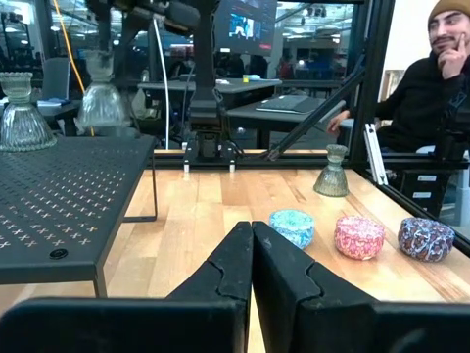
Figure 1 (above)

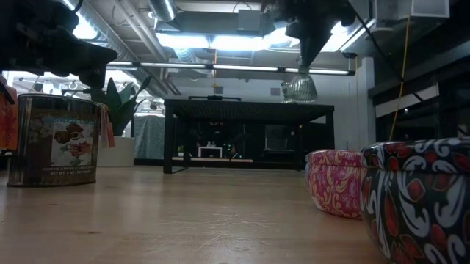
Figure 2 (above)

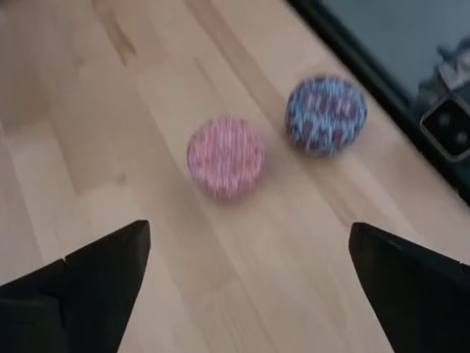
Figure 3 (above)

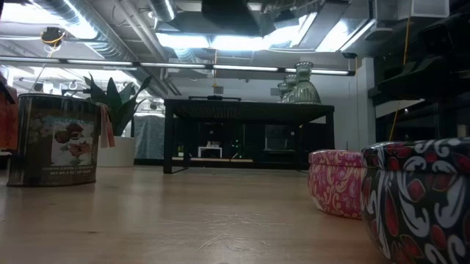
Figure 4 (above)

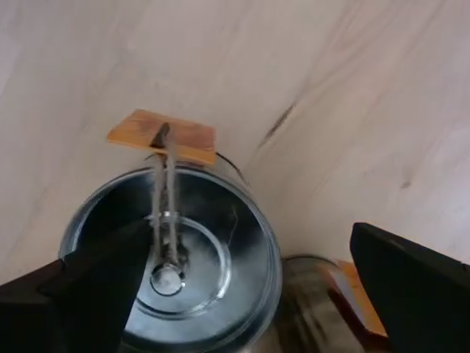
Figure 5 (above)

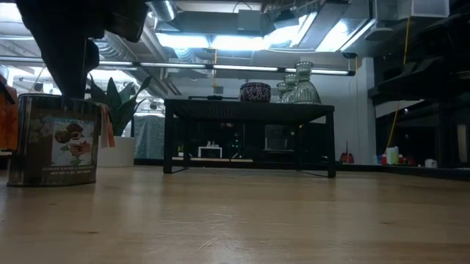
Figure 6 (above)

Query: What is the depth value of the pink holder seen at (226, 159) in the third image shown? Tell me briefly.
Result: About 24.7 centimetres.
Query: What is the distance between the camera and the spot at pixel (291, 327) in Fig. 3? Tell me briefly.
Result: Roughly 23.7 centimetres from the viewpoint.
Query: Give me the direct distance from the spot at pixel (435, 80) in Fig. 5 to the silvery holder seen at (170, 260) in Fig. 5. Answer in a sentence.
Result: My estimate is 18.8 centimetres.
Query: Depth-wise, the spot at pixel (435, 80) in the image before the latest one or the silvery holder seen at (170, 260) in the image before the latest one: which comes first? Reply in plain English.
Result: Going with the silvery holder seen at (170, 260) in the image before the latest one.
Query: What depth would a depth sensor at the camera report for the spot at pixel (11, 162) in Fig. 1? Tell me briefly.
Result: About 33.8 centimetres from the camera.
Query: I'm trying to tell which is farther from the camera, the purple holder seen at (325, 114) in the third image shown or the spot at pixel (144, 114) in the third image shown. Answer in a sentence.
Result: I'd go with the spot at pixel (144, 114) in the third image shown.
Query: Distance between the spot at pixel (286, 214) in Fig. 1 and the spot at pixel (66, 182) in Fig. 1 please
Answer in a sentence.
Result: I'd say 29.2 centimetres.
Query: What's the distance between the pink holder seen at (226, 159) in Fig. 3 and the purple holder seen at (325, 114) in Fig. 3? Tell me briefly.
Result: approx 8.5 centimetres
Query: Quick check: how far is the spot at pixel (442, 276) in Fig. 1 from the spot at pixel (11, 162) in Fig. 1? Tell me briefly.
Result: Straight line: 52.6 centimetres.
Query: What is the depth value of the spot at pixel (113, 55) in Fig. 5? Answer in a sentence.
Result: It's 17.6 centimetres away.
